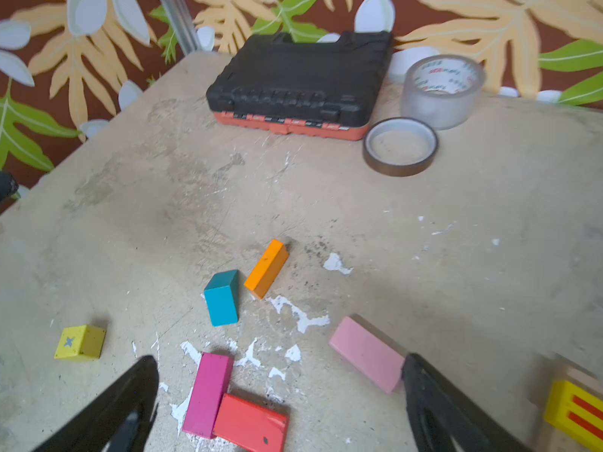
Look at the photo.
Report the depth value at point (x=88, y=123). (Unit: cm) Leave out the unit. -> 51.9
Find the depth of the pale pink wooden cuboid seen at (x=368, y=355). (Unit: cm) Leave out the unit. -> 22.8
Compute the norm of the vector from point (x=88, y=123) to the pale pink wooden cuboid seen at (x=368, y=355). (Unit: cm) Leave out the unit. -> 68.2
